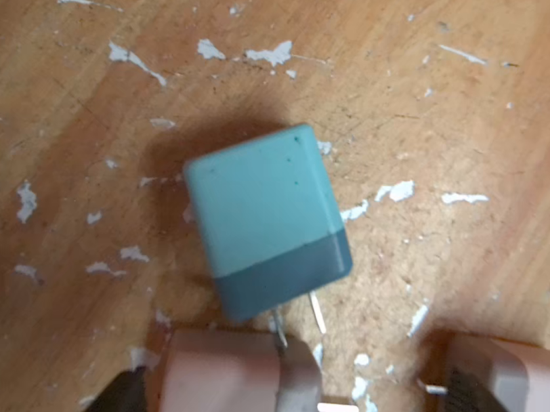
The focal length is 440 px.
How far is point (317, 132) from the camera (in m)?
0.156
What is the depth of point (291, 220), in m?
0.126
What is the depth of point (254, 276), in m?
0.123
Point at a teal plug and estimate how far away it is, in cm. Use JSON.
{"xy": [264, 199], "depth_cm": 12.5}
